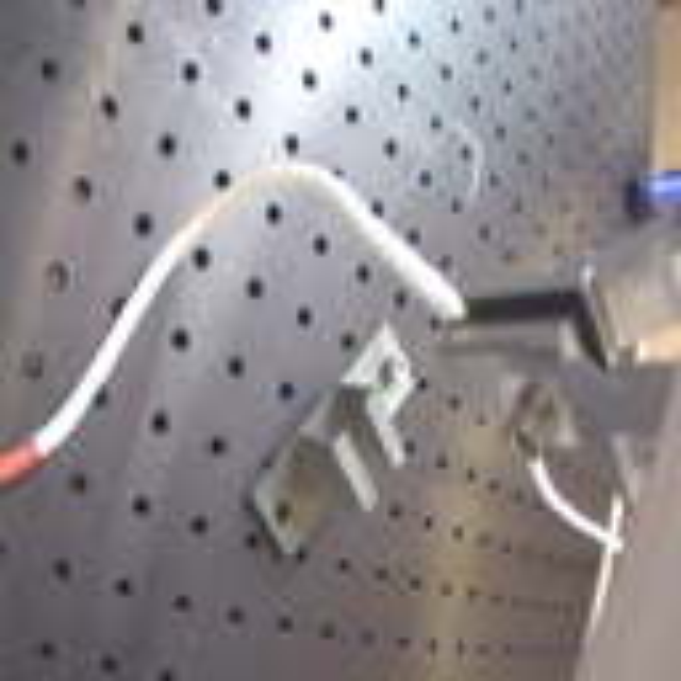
| front-most of the fixture @ <343, 454>, the point at <13, 555> | The point at <13, 555> |
| camera-to-point at <327, 577> distance | 247mm |
| the point at <327, 321> depth estimate | 242mm |
| est. distance the fixture @ <343, 454> to the point at <13, 555> | 126mm |
| depth reading for the point at <263, 364> | 224mm |
| the point at <156, 284> distance from the point at <327, 321> | 81mm |
| the point at <156, 284> or the point at <545, 641> farther away | The point at <545, 641> |
